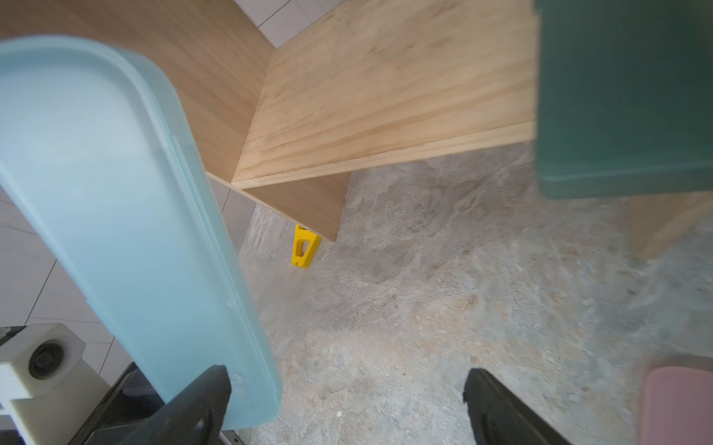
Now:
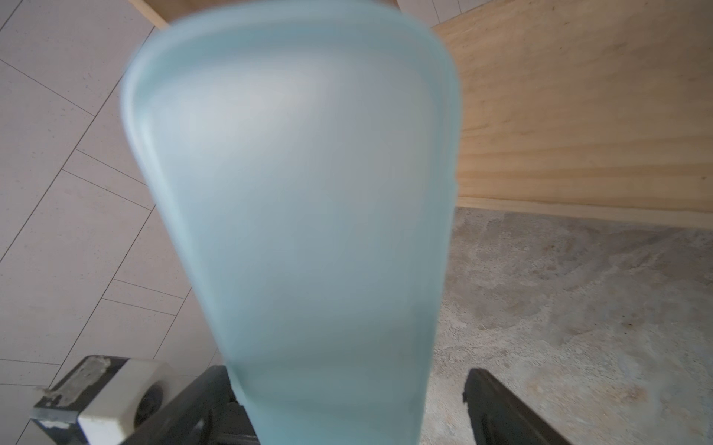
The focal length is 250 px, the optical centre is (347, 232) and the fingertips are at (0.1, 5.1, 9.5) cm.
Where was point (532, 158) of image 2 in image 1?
[331, 133]
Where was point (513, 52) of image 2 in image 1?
[327, 58]
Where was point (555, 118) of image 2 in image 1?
[345, 103]
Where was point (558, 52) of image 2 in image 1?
[348, 55]
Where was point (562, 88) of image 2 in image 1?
[348, 81]
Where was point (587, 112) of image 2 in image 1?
[359, 96]
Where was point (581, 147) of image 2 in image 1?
[356, 120]
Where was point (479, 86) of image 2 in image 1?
[310, 86]
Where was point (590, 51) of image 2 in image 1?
[362, 53]
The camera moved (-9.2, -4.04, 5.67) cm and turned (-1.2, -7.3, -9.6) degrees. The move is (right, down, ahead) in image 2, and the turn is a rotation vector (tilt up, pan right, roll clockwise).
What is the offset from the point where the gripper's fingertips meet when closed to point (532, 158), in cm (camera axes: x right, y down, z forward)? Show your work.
Match in image 1: (331, 133)
Lens distortion: small
Without the rotation = (331, 133) rotated by (1.2, 7.3, 9.6) degrees = (380, 128)
Shift in x = 380 - 532 = -152 px
Pixels from centre = 380 - 347 = 33 px
Depth = (focal length * move right - pixels from centre * move ahead) / shift = (250 * (-9.2) - 33 * 5.67) / (-152) = (-2300 - 187.11) / (-152) = -2487.11 / (-152) = 16.4 cm
Right of the camera ≈ 12.2 cm
Down from the camera ≈ -4.6 cm
From the fingertips = (right, down, depth) - fingertips = (12.2, -4.6, 16.4) - (0.1, 5.1, 9.5) = (12.1, -9.7, 6.9) cm
Between the fingers? no
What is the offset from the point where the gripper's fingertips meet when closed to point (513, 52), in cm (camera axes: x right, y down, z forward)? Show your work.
Match in image 1: (327, 58)
Lens distortion: small
Without the rotation = (327, 58) rotated by (1.2, 7.3, 9.6) degrees = (389, 51)
Shift in x = 389 - 513 = -124 px
Pixels from centre = 389 - 347 = 42 px
Depth = (focal length * move right - pixels from centre * move ahead) / shift = (250 * (-9.2) - 42 * 5.67) / (-124) = (-2300 - 238.14) / (-124) = -2538.14 / (-124) = 20.5 cm
Right of the camera ≈ 13.7 cm
Down from the camera ≈ -13.8 cm
From the fingertips = (right, down, depth) - fingertips = (13.7, -13.8, 20.5) - (0.1, 5.1, 9.5) = (13.6, -18.9, 11.0) cm
Between the fingers? no
